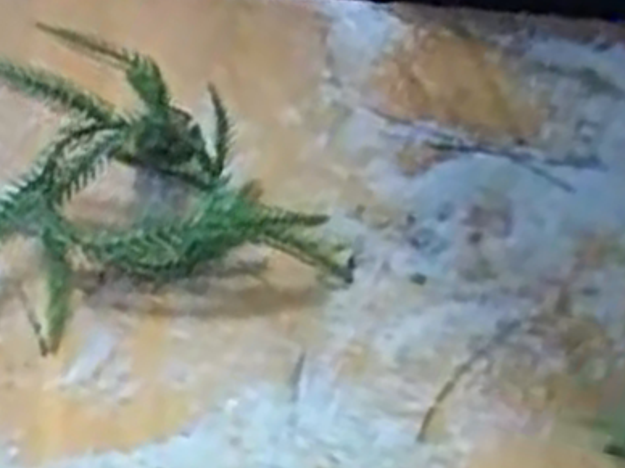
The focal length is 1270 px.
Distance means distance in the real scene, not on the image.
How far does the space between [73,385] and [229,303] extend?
0.226 feet

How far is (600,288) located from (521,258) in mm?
29

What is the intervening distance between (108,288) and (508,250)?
0.498 feet

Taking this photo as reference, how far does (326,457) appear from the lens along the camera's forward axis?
15.16 inches

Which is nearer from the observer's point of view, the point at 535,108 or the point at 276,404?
the point at 276,404

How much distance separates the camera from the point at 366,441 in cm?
39.5

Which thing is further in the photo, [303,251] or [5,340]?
[303,251]

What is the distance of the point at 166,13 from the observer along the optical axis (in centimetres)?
55.9

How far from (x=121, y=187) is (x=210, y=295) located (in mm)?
62

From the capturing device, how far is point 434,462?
396 mm

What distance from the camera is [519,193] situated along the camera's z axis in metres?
0.508

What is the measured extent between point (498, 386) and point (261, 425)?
0.086m

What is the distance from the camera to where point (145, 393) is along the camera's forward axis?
1.291 feet

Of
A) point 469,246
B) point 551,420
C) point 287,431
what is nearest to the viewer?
point 287,431

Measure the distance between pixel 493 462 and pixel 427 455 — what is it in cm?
2.2

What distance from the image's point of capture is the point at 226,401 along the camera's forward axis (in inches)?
15.61

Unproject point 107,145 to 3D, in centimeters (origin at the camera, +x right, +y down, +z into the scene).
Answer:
(-7.1, -3.1, 43.8)

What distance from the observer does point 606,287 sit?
0.477 meters

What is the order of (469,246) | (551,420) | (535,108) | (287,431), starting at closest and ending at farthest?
(287,431) < (551,420) < (469,246) < (535,108)

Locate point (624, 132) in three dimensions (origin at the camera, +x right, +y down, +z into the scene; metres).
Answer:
(0.128, -0.043, 0.555)

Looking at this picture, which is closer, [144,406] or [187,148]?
[144,406]

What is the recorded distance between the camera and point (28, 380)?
38.7 cm

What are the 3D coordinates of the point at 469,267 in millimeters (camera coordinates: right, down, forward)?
(55, 12, 472)
